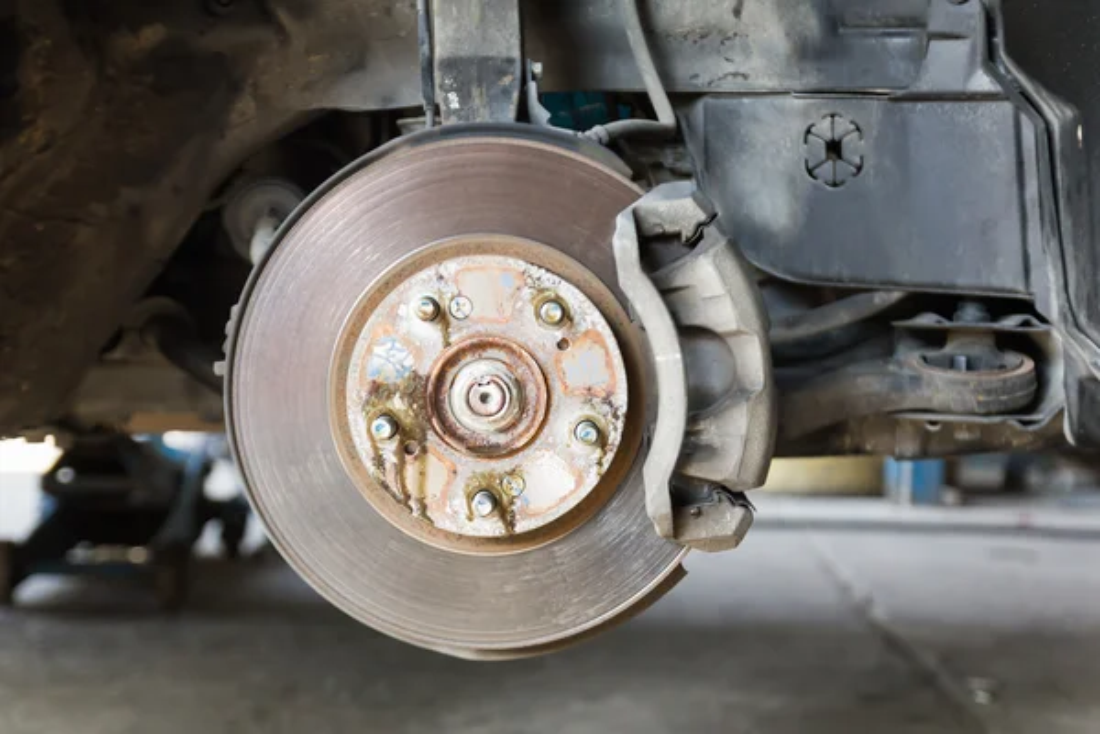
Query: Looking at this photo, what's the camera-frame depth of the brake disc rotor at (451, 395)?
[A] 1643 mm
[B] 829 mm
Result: B
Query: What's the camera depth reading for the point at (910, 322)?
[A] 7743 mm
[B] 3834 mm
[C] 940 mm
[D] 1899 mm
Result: C
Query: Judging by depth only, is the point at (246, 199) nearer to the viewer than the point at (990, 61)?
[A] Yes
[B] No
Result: B
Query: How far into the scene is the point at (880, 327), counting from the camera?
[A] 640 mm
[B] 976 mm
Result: B
